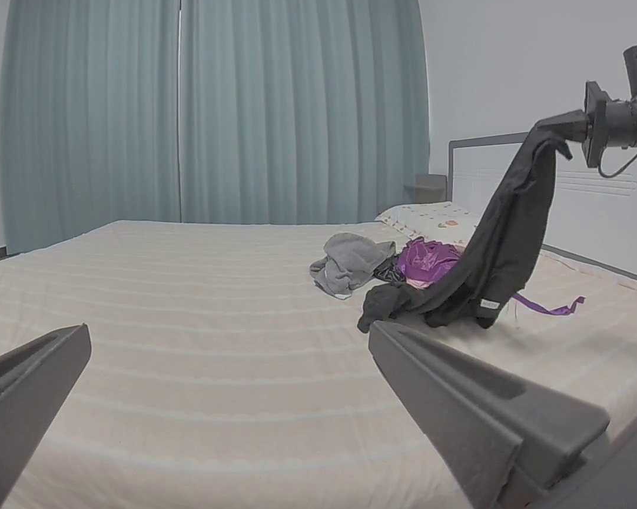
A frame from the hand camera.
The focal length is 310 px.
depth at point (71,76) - 1435 mm
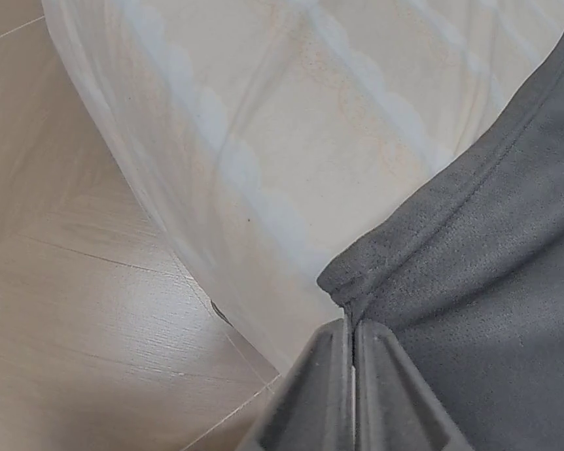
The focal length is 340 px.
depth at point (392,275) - 125 mm
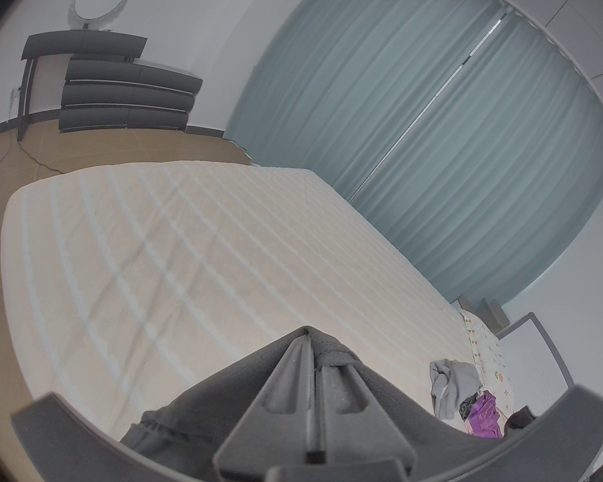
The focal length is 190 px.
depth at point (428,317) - 728 mm
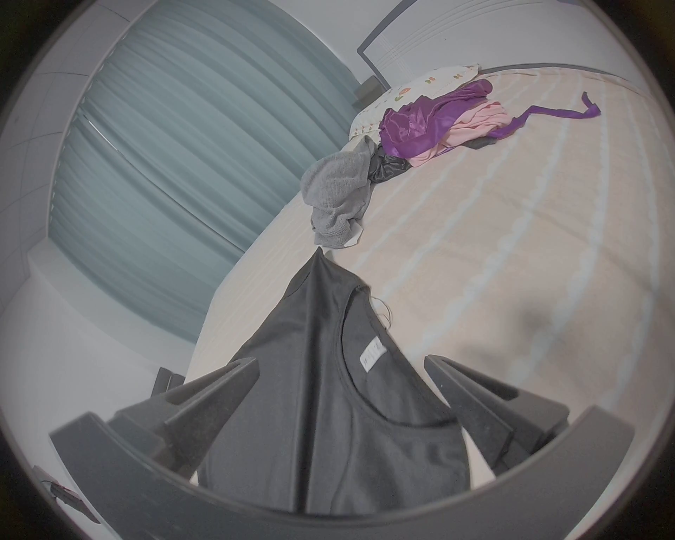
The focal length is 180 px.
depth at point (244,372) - 76 mm
